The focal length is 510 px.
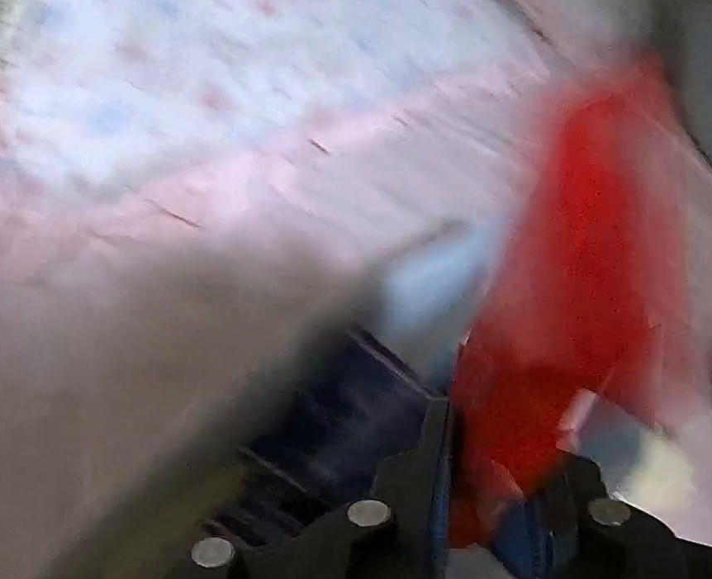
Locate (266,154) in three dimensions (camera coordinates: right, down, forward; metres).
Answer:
(-0.074, -0.104, 0.390)

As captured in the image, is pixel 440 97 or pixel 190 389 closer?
pixel 190 389

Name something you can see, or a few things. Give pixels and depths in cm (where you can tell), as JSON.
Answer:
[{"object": "red packet", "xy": [585, 251]}, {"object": "pink bed", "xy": [147, 383], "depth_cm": 28.5}]

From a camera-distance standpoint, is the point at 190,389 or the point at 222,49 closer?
the point at 190,389

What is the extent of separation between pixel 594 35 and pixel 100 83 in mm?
710

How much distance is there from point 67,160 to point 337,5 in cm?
30.4

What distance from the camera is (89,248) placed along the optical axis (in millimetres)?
316

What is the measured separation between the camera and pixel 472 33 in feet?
1.67

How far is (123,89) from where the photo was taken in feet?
1.04

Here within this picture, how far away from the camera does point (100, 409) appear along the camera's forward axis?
0.880 ft

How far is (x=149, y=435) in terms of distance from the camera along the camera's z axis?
0.27 metres

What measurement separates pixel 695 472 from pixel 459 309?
269mm

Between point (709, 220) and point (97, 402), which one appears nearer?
point (97, 402)

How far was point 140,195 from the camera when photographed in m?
0.33

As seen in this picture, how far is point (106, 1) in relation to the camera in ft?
1.05

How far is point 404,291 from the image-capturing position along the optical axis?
26.2 cm

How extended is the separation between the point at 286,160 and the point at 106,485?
0.898 feet

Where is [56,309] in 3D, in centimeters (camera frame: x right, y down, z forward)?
(-19.8, 1.3, 29.0)
